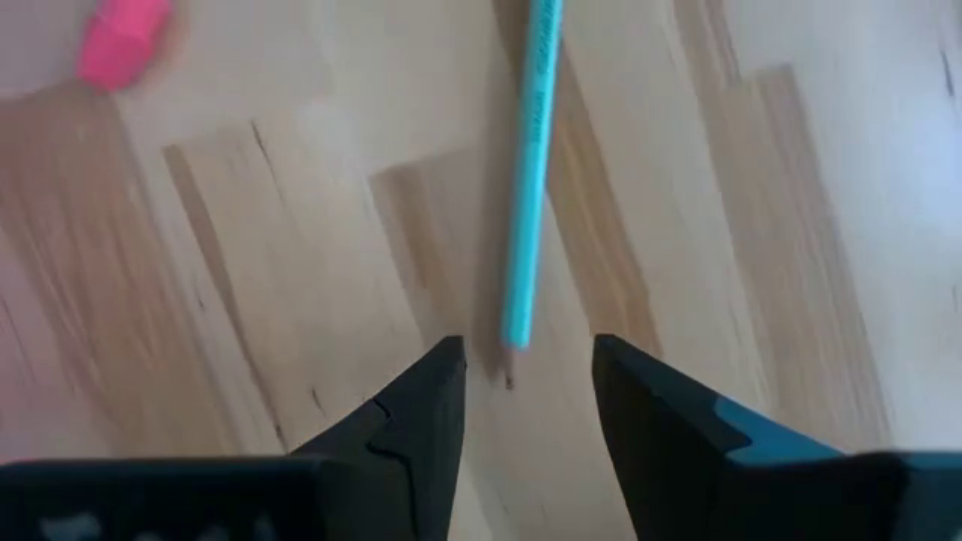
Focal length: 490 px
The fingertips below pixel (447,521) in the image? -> No.
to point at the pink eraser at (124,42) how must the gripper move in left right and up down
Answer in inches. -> Left 3.8 in, then up 2.6 in.
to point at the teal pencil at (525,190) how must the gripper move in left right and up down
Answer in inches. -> Left 0.0 in, then up 1.2 in.
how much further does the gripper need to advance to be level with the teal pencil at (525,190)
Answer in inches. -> 1.1 in.
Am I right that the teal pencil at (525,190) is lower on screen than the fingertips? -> No.
